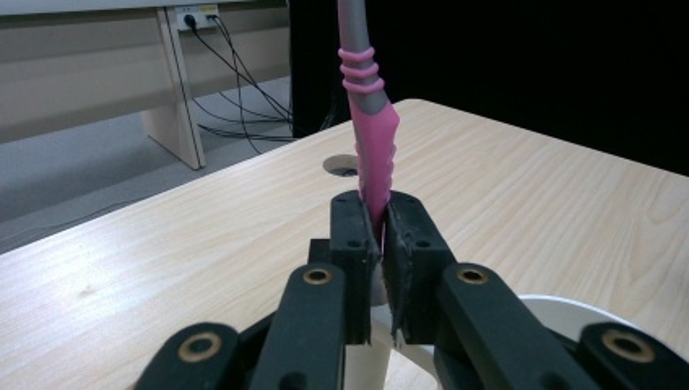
camera range to the pink-and-grey plastic toothbrush seen at 371,147 ... 8 centimetres
the point at 218,283 depth (from camera) ... 24 centimetres
the point at 538,173 depth value ... 38 centimetres
